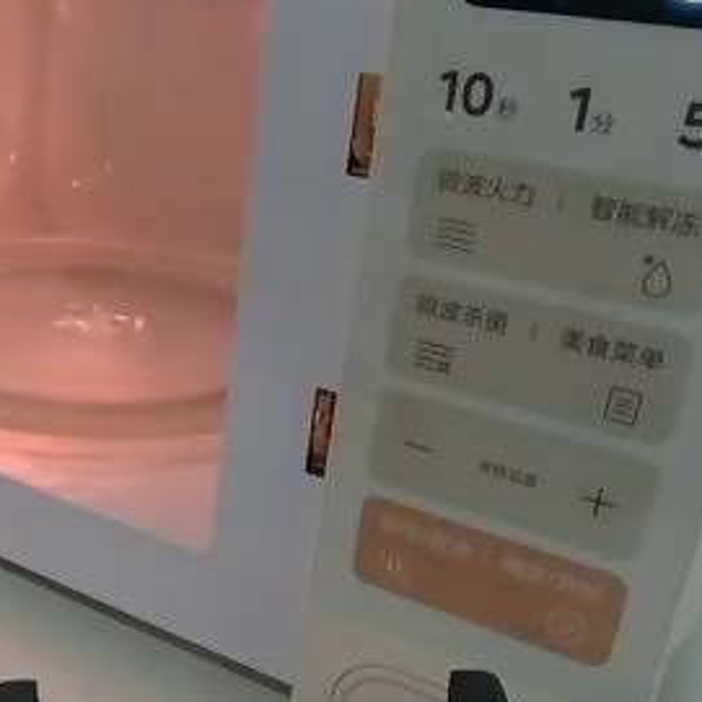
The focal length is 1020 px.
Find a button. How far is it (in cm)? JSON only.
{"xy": [540, 480], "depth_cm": 21.6}
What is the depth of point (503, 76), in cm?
19.7
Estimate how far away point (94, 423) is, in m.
0.384
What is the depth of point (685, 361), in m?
0.195
